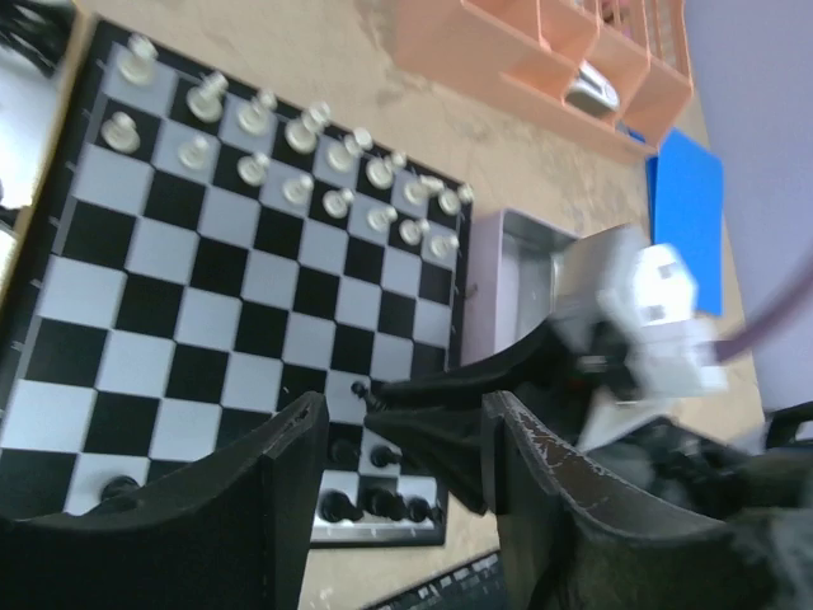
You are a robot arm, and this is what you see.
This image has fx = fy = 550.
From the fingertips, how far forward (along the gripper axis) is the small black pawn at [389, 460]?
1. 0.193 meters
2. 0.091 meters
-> 2
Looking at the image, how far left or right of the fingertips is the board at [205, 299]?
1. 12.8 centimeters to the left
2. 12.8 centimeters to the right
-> 1
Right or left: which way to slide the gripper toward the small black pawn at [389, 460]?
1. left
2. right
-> 1
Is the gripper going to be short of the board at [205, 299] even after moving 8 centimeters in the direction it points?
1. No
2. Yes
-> 2
